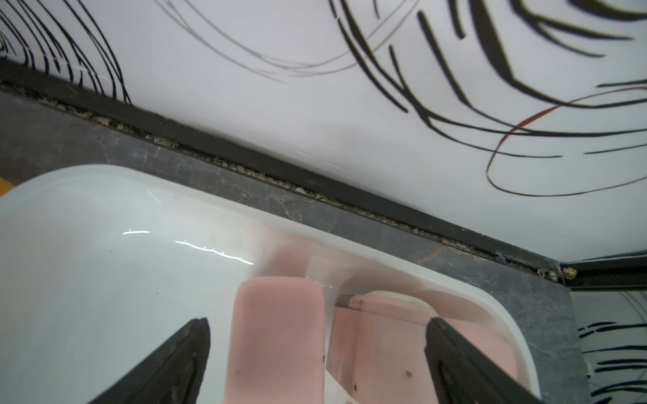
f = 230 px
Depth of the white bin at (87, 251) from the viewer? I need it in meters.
0.159 meters
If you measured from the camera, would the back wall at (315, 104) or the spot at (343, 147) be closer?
the back wall at (315, 104)
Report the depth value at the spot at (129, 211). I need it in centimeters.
15.0 centimeters
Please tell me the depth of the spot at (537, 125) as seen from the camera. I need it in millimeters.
172 millimeters
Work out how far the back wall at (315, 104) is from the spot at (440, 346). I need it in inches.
7.1 inches
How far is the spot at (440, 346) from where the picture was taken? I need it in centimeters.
8.5 centimeters
